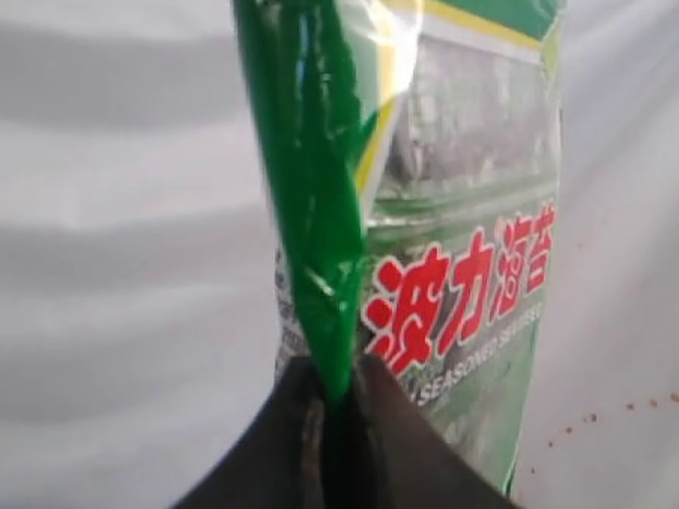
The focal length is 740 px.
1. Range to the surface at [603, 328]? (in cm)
About 70.3 cm.
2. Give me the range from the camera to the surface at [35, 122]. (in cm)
60.8 cm from the camera.
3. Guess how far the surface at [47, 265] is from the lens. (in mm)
I'd estimate 654 mm.
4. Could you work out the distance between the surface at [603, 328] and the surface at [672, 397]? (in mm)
Just about 100 mm.
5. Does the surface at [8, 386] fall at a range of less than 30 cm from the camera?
no
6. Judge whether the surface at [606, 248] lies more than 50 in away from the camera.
no
